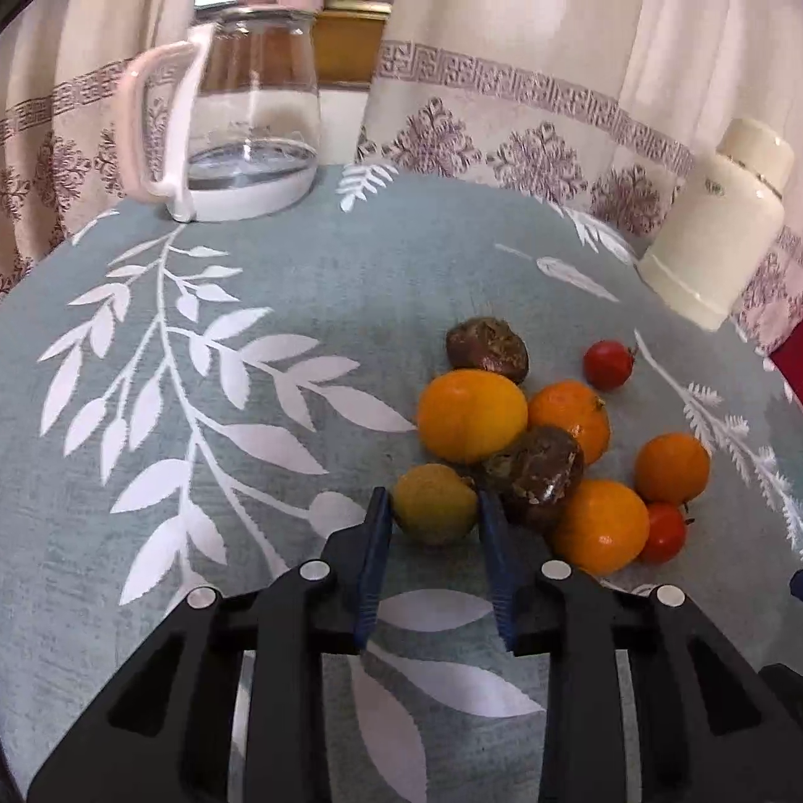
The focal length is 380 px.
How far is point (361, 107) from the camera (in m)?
0.38
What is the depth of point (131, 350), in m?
0.14
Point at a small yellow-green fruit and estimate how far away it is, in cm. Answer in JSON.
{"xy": [435, 504], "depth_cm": 11.3}
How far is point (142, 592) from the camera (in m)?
0.09
